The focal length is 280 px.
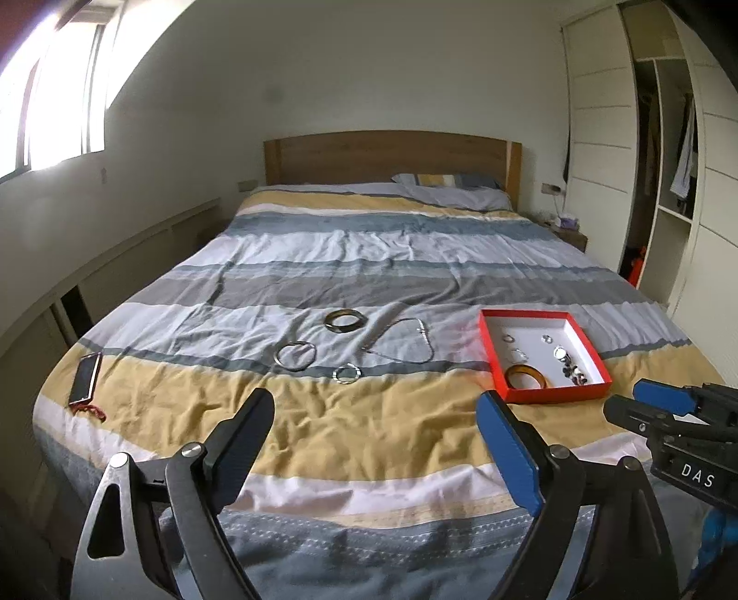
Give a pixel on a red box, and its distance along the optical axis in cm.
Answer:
(490, 351), 44.1 cm

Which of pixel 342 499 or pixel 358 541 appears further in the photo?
pixel 342 499

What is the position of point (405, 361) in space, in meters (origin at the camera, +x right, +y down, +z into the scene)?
(0.049, 0.074, 0.446)

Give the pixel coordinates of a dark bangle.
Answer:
(343, 320)

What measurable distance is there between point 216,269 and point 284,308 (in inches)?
15.09

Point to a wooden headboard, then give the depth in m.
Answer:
(392, 154), 1.726 m

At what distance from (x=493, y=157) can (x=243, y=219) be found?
1.700m

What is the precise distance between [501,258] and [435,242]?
250mm

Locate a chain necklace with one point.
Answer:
[406, 341]

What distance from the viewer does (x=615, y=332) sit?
47.8 cm

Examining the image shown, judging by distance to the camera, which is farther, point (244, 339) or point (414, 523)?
point (244, 339)

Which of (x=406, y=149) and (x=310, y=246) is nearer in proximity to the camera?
(x=310, y=246)

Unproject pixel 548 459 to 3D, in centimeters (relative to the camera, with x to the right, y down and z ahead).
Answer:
(5.3, 4.5, 6.7)

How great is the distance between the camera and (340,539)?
199mm

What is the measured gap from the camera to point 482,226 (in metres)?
1.230

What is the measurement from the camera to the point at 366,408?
1.209 feet

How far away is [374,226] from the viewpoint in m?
1.176

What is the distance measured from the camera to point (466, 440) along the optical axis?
309 millimetres

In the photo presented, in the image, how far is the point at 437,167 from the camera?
5.748 ft

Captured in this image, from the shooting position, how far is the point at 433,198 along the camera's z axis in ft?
5.242

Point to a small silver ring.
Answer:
[347,372]

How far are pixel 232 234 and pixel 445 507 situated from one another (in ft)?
4.150

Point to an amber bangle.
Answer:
(526, 376)
